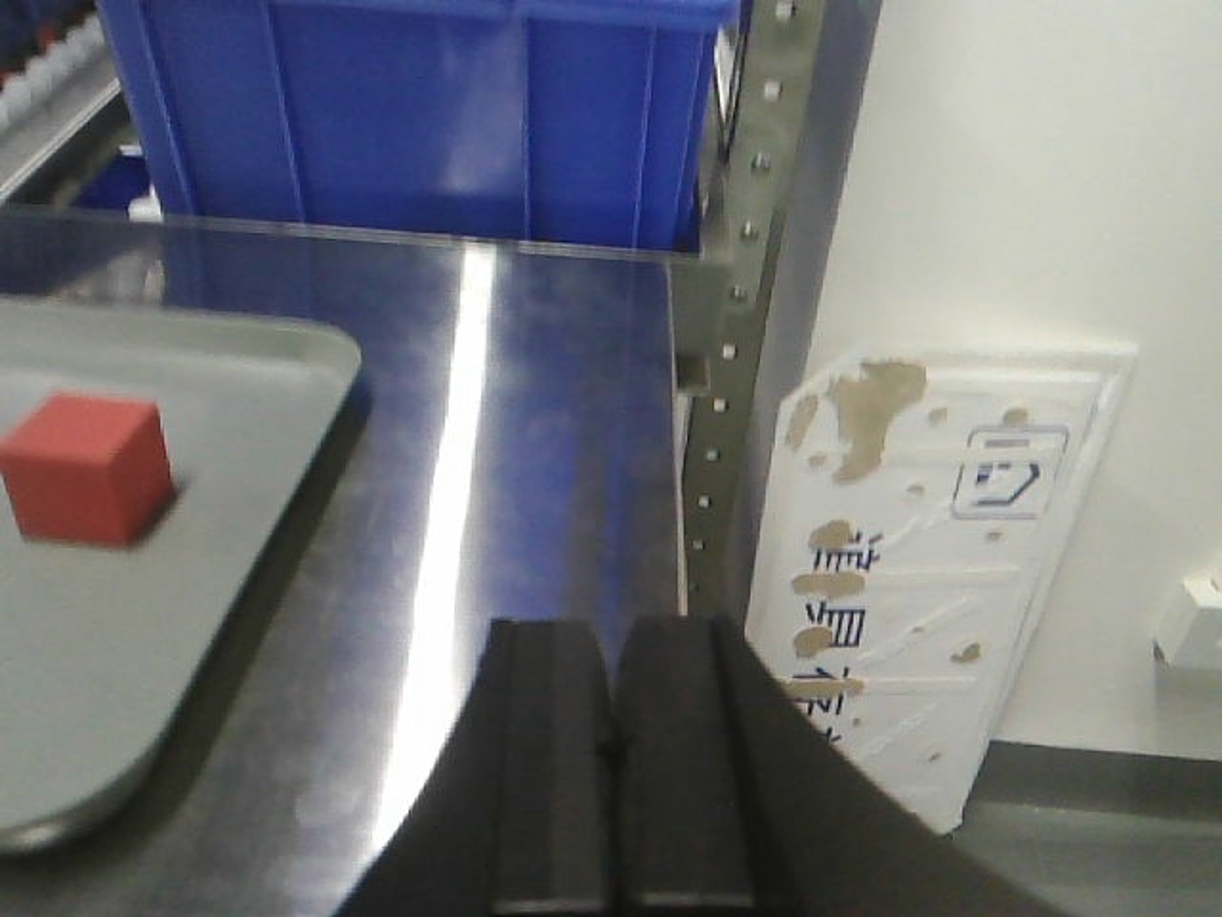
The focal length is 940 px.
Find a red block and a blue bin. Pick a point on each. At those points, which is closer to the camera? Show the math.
Red block: at (83, 463), depth ≈ 28.5 cm
Blue bin: at (503, 119), depth ≈ 52.8 cm
Comparison: 28.5 < 52.8
Answer: red block
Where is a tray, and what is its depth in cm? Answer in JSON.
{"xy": [107, 631], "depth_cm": 27.8}
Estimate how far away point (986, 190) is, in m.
0.770
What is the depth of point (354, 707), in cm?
26.9
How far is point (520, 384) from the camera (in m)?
0.422
